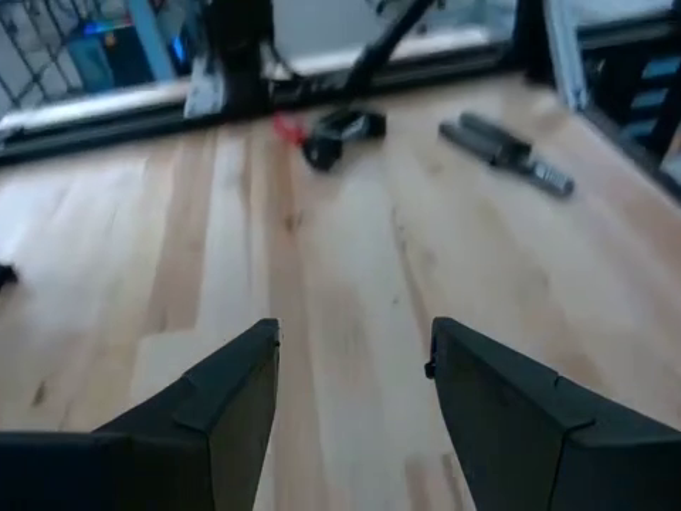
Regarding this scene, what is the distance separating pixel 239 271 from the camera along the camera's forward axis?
1.278ft

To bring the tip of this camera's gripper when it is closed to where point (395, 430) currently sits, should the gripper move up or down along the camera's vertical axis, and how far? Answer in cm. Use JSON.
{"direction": "down", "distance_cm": 8.5}

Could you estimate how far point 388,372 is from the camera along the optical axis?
12.01 inches

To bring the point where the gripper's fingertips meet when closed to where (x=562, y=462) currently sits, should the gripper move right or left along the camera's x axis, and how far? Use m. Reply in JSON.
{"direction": "right", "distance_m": 0.024}

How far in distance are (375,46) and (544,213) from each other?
0.951 feet

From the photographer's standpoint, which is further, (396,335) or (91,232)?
(91,232)

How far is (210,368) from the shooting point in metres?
0.075

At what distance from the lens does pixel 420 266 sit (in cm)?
37.0

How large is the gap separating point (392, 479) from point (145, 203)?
1.221ft

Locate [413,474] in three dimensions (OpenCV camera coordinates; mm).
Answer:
(41, 122, 257)

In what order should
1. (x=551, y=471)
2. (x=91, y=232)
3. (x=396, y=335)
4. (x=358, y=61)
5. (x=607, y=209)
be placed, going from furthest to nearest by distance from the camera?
(x=358, y=61), (x=91, y=232), (x=607, y=209), (x=396, y=335), (x=551, y=471)

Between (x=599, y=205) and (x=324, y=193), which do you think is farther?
(x=324, y=193)

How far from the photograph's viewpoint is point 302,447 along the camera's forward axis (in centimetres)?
27.4

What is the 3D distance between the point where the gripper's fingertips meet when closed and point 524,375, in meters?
0.042

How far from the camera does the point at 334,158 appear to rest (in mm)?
472

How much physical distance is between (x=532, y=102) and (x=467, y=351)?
0.525 m

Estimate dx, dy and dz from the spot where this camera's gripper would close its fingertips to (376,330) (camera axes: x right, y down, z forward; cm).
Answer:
(2.1, 3.3, 22.1)

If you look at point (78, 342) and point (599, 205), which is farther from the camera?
point (599, 205)

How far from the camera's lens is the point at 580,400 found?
68 millimetres

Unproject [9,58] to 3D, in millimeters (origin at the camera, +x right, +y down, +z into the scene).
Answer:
(-2140, -1270, 2851)

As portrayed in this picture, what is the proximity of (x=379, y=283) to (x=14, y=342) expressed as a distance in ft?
0.983

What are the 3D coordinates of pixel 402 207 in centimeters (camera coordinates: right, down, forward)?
(5.6, -4.3, 42.5)

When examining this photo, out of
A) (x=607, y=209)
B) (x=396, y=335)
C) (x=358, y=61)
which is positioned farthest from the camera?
(x=358, y=61)

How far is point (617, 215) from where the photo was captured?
386 millimetres

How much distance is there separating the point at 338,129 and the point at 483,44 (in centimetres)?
26.5

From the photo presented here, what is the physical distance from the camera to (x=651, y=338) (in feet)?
0.992

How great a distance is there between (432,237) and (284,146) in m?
0.225
